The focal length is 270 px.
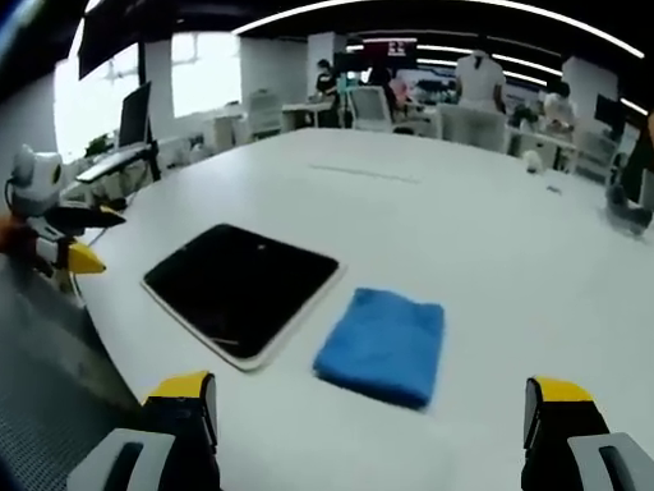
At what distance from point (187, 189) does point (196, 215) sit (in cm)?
19.4

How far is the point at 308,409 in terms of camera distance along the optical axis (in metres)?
0.166

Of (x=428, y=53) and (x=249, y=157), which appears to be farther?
(x=428, y=53)

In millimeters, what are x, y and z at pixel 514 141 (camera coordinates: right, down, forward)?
(1906, -1136, 2174)

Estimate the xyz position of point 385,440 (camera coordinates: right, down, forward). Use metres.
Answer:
(0.034, 0.128, 0.140)

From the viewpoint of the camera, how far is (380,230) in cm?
36.9

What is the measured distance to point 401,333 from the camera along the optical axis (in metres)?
0.203

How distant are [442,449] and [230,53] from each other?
637.4cm

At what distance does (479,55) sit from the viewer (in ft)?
5.326

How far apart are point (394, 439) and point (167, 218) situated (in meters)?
0.519

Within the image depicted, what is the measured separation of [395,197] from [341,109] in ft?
14.179

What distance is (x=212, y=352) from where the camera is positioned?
0.693 feet

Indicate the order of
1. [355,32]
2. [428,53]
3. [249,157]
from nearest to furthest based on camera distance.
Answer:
[249,157] → [428,53] → [355,32]

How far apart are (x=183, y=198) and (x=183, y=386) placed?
22.04 inches

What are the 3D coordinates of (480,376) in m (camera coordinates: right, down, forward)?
(0.119, 0.103, 0.169)

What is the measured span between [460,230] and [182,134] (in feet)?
17.789

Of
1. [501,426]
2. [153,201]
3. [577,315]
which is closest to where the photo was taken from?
[501,426]

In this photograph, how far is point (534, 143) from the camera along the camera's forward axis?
200.9 cm

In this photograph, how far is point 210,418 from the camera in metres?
0.082

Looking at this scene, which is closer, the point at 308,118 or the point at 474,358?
the point at 474,358

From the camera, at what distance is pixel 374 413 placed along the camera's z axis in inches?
6.26

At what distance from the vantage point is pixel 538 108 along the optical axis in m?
2.480

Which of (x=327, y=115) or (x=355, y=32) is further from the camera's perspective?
(x=355, y=32)
